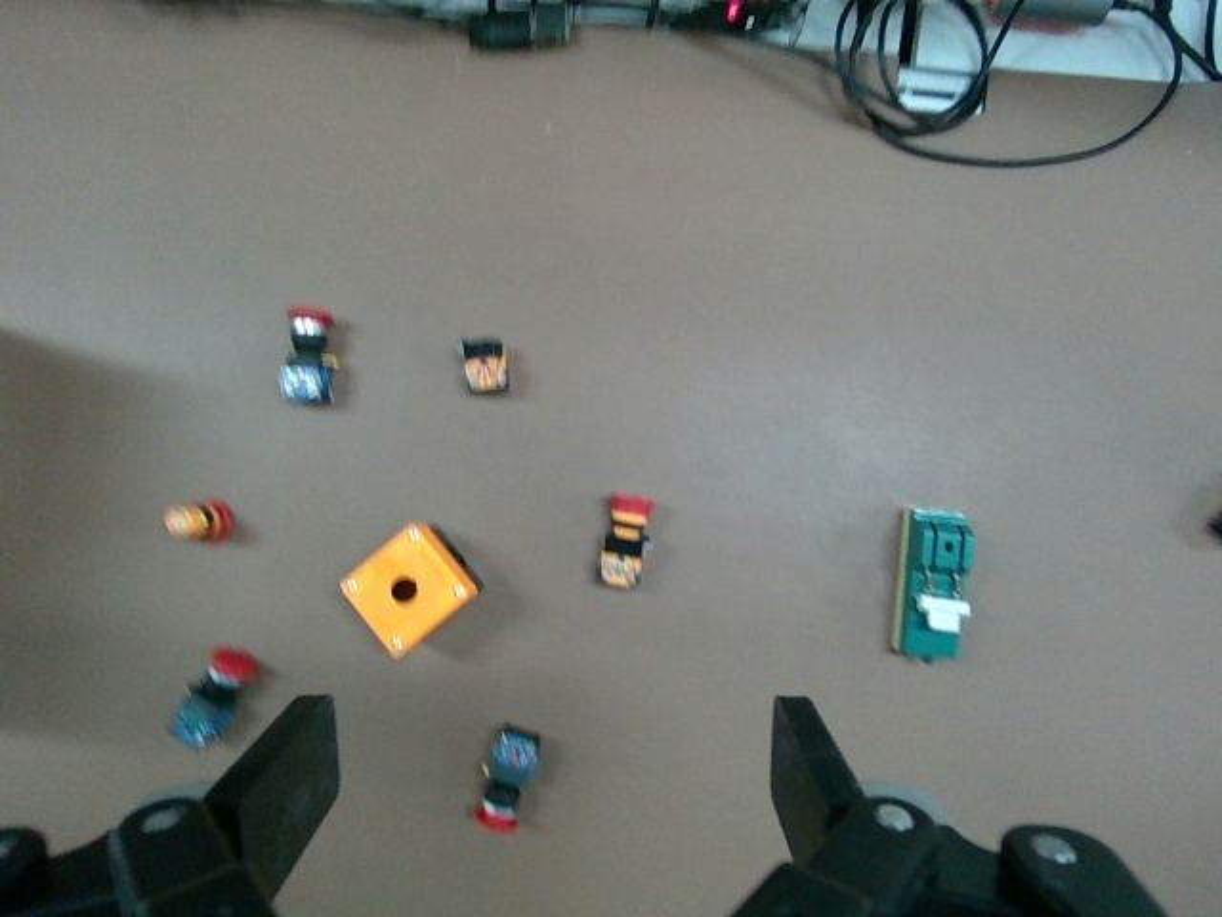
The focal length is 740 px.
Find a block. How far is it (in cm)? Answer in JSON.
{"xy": [413, 581], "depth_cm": 58.7}
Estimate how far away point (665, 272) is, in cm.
65.7
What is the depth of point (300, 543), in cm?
65.2
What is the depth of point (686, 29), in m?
0.671
